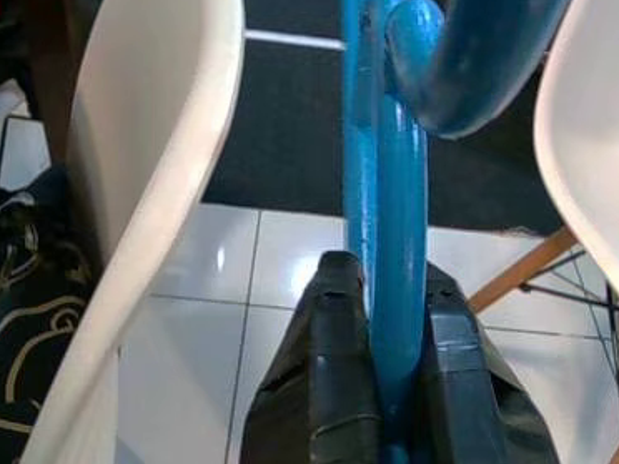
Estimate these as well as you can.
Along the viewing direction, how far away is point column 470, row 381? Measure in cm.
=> 7.2cm
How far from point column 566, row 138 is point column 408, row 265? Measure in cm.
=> 65.7cm
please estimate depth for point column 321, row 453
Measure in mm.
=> 65mm
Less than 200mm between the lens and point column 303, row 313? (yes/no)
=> yes
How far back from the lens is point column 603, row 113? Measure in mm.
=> 704mm
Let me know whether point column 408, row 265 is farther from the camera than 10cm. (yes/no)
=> no
